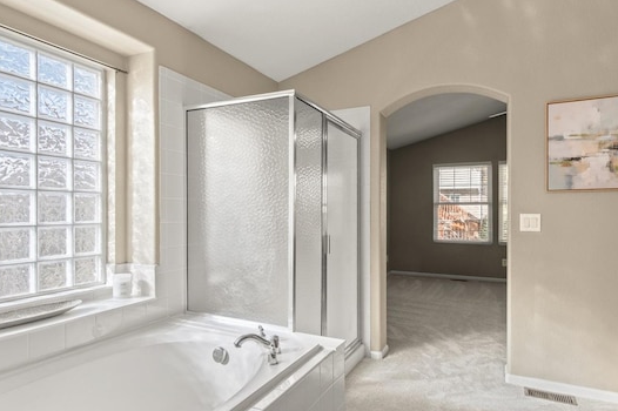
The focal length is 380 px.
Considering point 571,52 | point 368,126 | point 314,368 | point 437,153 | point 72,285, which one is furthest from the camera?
point 437,153

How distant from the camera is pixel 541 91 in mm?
2589

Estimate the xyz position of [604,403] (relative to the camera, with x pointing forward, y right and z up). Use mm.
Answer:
(2395, 1865, -1250)

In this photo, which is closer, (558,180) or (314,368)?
(314,368)

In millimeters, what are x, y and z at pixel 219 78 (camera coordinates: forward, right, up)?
(2762, -648, 919)

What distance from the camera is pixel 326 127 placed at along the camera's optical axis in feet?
8.59

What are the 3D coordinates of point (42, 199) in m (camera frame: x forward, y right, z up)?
(1.98, -1.38, 0.03)

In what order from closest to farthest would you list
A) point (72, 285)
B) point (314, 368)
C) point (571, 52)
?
1. point (314, 368)
2. point (72, 285)
3. point (571, 52)

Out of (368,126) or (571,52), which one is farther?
(368,126)

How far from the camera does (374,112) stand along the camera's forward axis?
3102 millimetres

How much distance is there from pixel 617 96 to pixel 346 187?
1.81 meters

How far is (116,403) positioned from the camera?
5.89ft

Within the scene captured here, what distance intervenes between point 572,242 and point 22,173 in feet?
10.6

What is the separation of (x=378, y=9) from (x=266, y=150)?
1.39 meters

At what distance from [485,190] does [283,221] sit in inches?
213

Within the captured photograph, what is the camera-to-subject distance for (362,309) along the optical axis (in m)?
3.15

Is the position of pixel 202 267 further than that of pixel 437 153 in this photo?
No

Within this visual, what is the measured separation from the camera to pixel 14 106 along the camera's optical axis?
1870 mm

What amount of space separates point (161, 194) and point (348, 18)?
178 cm

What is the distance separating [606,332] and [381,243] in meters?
1.57

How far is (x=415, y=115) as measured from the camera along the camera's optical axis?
5146 millimetres

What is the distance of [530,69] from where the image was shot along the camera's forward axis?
8.59ft

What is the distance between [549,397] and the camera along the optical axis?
2465 millimetres
